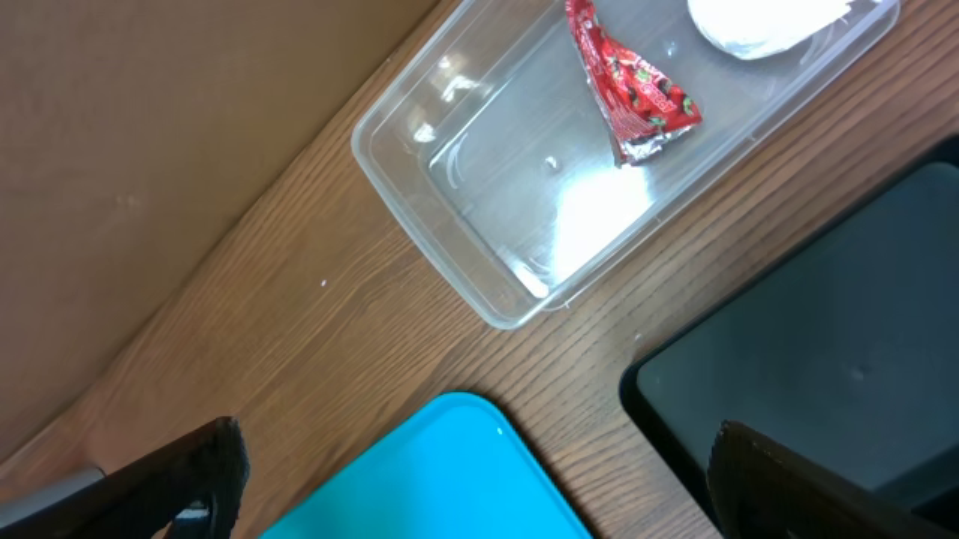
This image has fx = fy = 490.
Where does the red wrapper sit relative to the end effector, in its frame, along all three axes, in mm? 128 mm to the right, 28 mm up and 304 mm forward from the fingertips.
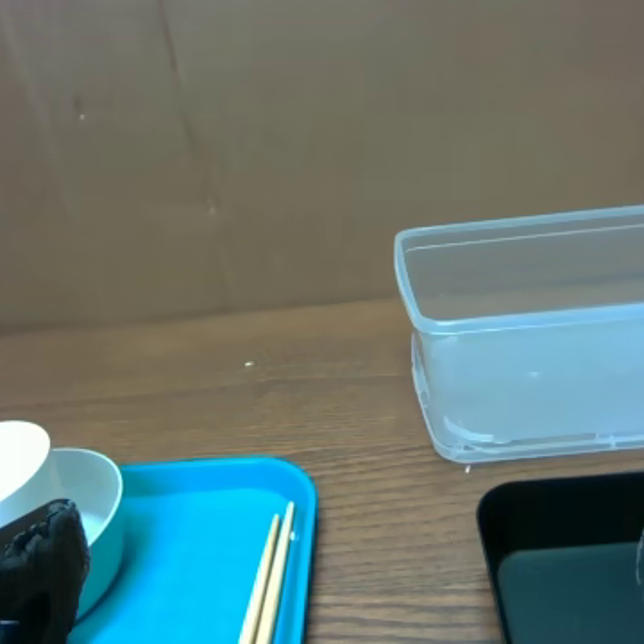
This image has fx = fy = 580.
Where does the wooden chopstick near [271, 539] sit relative to the end effector, in its frame, along all three axes, in mm? 52 mm to the left, 182 mm down and 179 mm forward from the fingertips.
